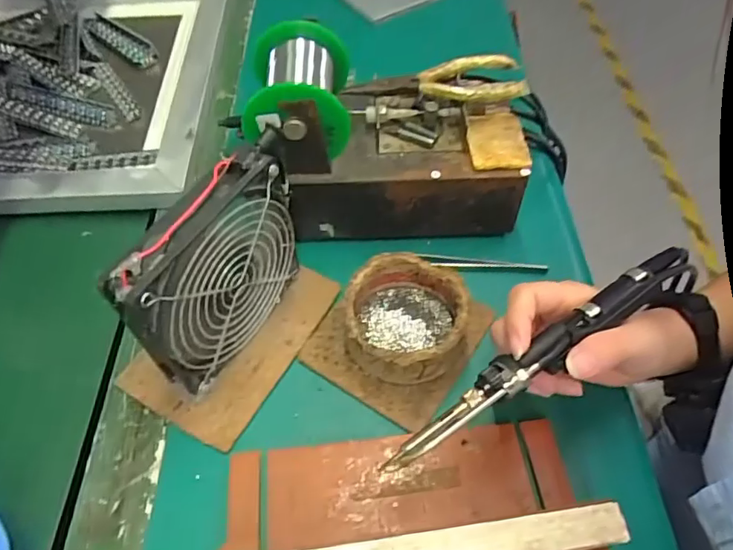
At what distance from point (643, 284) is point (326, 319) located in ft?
0.675

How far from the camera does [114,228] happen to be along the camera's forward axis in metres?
0.466

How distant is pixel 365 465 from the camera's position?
1.076ft

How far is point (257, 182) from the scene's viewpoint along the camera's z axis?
1.051 feet

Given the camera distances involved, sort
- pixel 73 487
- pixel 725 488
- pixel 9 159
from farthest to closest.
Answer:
pixel 9 159, pixel 73 487, pixel 725 488

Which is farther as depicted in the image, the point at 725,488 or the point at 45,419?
the point at 45,419

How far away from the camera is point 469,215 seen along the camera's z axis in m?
0.417

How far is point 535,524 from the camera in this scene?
27.8 cm

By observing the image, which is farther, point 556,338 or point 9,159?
point 9,159

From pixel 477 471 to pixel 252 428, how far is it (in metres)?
0.142

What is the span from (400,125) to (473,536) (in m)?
0.278

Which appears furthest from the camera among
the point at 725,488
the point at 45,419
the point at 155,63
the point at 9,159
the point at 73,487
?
the point at 155,63

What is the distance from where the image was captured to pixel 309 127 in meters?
0.351

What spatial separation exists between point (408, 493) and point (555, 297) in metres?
0.143

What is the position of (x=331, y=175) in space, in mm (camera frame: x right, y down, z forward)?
(-25, -71, 386)

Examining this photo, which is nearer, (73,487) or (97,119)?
(73,487)

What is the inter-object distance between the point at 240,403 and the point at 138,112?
335mm

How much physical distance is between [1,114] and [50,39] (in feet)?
0.394

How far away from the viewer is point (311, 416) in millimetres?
353

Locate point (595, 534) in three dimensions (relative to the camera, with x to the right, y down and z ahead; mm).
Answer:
(117, 132, 275)

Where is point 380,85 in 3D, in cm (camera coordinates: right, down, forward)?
(1.0, -13.8, 39.3)

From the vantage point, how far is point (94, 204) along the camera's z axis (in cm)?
45.8

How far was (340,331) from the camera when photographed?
38.7cm
